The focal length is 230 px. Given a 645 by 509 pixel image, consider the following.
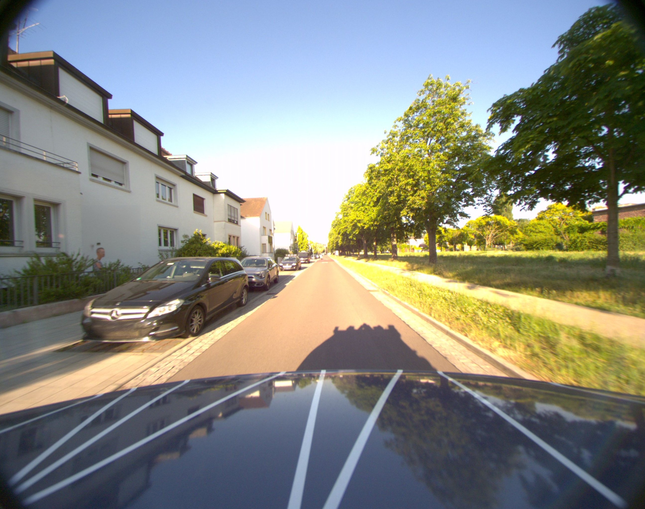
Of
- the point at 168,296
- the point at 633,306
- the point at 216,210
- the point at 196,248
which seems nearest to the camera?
the point at 168,296

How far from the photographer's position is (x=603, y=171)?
23.6ft

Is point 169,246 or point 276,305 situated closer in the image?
point 276,305

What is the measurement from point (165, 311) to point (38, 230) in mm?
8666

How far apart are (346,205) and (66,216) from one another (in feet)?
129

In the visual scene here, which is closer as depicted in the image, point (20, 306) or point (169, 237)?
point (20, 306)

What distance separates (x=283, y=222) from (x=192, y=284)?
64.1 m

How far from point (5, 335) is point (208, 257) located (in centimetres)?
915

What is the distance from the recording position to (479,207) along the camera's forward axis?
15.8 m

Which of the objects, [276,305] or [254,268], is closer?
[276,305]

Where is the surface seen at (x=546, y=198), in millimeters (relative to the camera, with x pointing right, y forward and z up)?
(8675, 8812, 2267)

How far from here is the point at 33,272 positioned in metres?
6.32

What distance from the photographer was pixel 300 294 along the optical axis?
9846 millimetres

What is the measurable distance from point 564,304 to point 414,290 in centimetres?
383

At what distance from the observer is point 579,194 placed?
8136 mm

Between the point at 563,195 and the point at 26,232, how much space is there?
1852cm

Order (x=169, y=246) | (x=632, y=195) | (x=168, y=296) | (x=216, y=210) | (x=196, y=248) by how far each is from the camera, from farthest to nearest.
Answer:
(x=216, y=210)
(x=169, y=246)
(x=196, y=248)
(x=632, y=195)
(x=168, y=296)

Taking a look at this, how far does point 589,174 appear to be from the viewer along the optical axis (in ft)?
24.1

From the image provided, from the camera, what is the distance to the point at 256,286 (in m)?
9.60

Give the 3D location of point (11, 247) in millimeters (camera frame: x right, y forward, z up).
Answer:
(-11093, 8049, 326)

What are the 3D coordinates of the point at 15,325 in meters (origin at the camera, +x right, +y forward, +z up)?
(-7.04, 5.17, -1.57)

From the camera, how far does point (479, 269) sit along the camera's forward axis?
12085mm

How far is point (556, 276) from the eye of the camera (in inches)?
329
